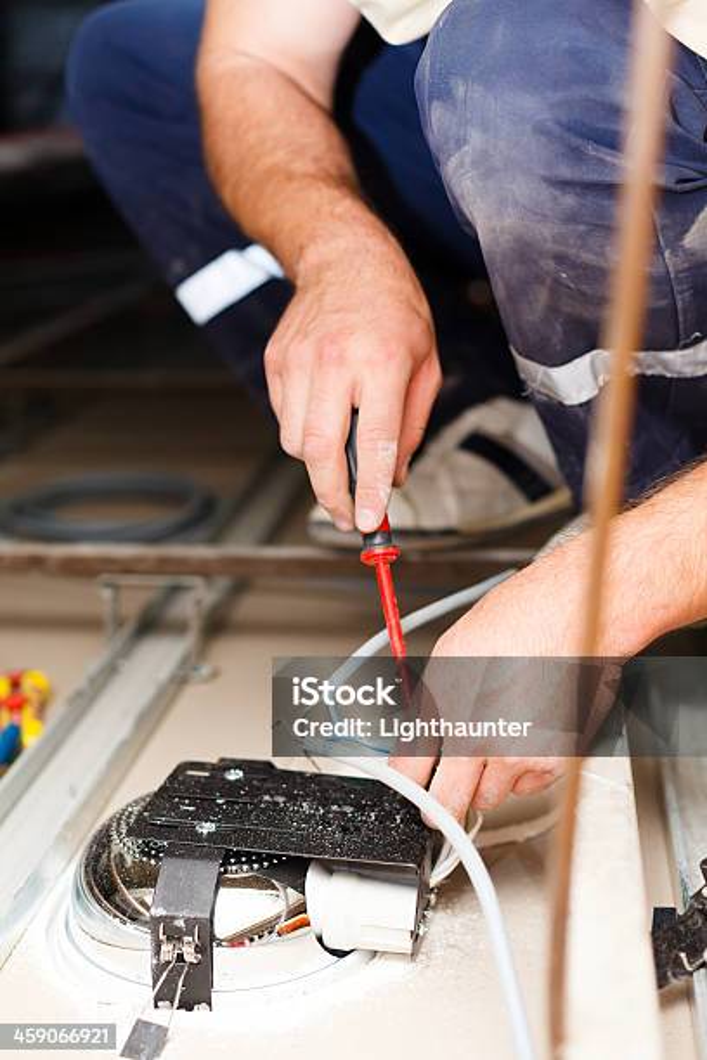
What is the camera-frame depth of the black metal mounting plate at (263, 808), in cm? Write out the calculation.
Edge pixels: (142, 806), (433, 833)
Real size parallel to the image plane ≈ 19.8 cm
Apparent size = sqrt((433 - 142)^2 + (833 - 806)^2) = 292 px
Focal length ≈ 1240 px
Depth = focal length * real size / apparent size = 1240 * 19.8 / 292 = 84.1 cm
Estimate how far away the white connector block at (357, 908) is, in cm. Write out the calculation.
Edge pixels: (306, 910), (422, 911)
Real size parallel to the image plane ≈ 7.6 cm
Apparent size = sqrt((422 - 306)^2 + (911 - 910)^2) = 116 px
Depth = focal length * real size / apparent size = 1240 * 7.6 / 116 = 81.2 cm
